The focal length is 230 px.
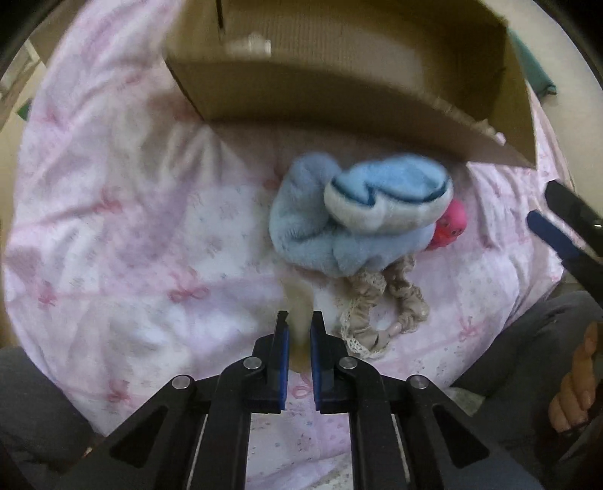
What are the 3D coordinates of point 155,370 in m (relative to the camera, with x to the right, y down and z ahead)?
(-0.085, 0.068, 0.107)

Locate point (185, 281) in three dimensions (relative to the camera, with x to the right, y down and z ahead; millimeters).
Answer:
(-67, 15, 126)

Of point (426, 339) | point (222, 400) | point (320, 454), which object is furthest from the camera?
point (426, 339)

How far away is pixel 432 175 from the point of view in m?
0.089

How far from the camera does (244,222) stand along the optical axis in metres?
0.138

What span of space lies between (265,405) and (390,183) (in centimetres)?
9.6

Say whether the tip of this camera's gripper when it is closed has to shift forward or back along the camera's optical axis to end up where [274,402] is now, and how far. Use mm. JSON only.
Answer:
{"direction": "back", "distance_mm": 65}

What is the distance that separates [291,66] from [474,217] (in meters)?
0.214

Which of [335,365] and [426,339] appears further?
[426,339]

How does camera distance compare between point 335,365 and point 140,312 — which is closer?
point 335,365

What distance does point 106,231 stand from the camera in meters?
0.116

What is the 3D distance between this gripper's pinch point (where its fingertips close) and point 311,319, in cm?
0.9

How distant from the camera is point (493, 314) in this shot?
0.160 metres

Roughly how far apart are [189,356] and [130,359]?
0.041 m

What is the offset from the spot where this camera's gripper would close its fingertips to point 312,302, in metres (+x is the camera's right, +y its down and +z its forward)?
(0.008, -0.007, 0.005)

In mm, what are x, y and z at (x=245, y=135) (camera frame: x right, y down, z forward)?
(-37, -84, 143)

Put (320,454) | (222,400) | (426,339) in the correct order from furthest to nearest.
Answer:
(426,339) > (320,454) > (222,400)

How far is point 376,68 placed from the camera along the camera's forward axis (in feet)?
0.518

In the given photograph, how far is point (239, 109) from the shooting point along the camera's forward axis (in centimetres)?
12.0

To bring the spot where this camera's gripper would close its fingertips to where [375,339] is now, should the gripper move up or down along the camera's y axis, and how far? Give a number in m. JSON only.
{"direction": "down", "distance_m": 0.019}

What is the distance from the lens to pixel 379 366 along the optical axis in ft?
0.438

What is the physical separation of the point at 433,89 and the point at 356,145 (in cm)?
14.3

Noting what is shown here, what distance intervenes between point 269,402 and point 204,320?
0.249ft

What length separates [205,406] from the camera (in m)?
0.063

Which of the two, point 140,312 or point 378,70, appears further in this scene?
point 378,70

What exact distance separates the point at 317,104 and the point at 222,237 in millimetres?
96

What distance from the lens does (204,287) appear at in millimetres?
128
